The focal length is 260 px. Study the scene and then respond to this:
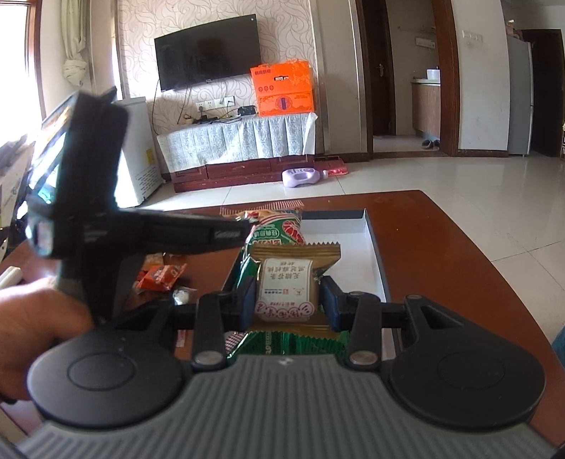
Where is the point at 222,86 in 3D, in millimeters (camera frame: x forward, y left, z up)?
(2036, 534, 1245)

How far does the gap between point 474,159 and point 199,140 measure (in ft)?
8.769

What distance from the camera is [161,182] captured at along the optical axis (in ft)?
7.610

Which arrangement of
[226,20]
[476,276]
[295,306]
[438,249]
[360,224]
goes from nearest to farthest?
[295,306]
[476,276]
[438,249]
[360,224]
[226,20]

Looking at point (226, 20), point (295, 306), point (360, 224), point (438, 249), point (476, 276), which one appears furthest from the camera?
point (226, 20)

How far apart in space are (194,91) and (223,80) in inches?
11.47

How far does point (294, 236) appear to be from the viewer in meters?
0.298

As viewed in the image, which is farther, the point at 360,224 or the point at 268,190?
the point at 268,190

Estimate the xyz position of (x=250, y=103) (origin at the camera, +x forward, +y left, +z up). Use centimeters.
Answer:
(211.0, 28.6, 109.2)

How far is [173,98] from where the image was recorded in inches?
81.81

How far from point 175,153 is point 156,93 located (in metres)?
0.763

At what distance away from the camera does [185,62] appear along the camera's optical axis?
184.4 centimetres

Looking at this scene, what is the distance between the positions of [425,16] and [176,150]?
12.320ft

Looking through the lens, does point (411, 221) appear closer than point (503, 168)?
Yes

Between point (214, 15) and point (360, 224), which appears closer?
point (360, 224)

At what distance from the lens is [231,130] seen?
1812 millimetres

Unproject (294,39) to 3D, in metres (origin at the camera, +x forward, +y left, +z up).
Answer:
(1.814, -0.089, 1.604)

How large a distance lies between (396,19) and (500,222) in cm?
316.1

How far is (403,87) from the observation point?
302.4 cm

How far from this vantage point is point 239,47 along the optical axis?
1.794 metres

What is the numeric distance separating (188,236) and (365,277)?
236mm

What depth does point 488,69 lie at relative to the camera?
68.32 inches

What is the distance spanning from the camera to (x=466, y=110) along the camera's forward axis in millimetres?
2009
